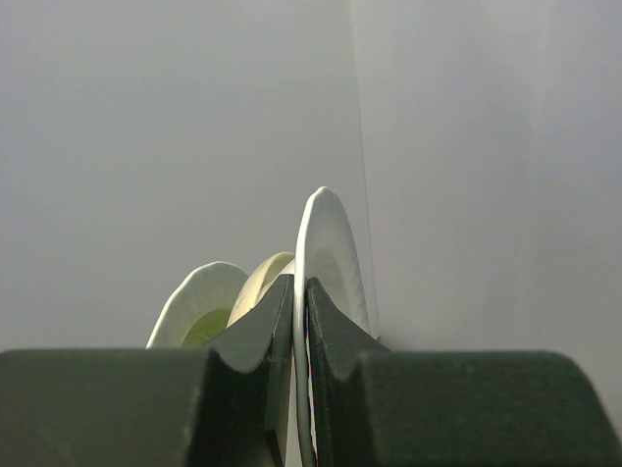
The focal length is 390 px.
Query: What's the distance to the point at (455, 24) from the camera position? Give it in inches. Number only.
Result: 17.9
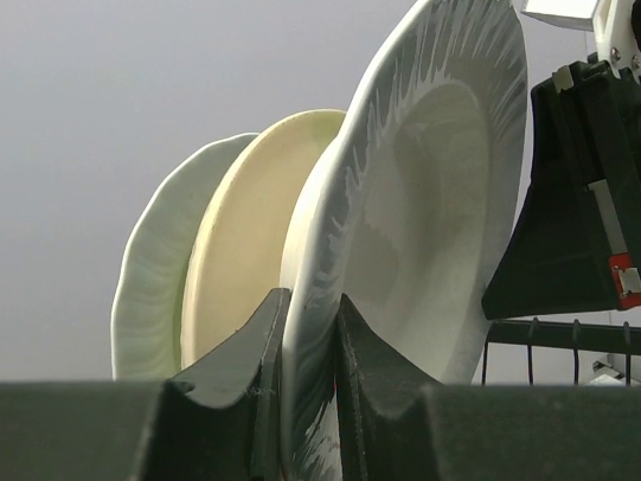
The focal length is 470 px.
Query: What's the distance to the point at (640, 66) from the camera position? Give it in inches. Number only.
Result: 7.5
